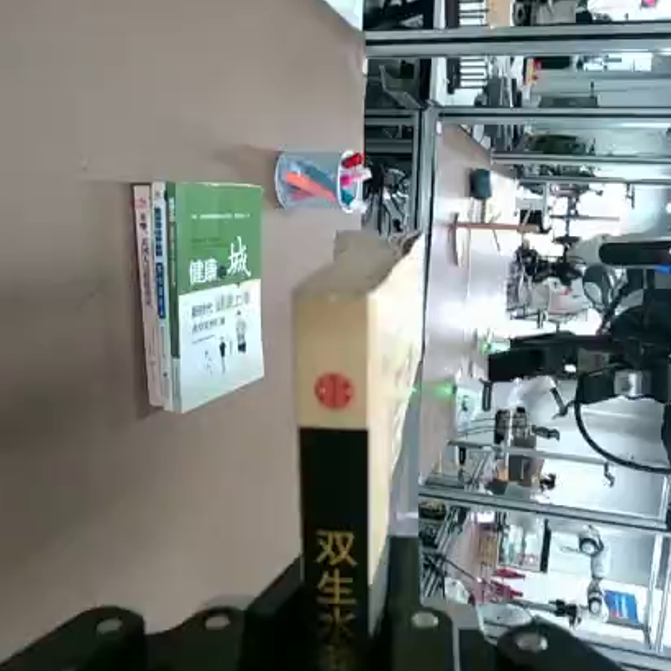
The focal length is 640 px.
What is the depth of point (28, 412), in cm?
52.4
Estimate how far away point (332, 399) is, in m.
0.090
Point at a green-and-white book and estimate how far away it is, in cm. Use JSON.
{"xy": [212, 215], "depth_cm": 68.1}
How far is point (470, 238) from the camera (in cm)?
250.9
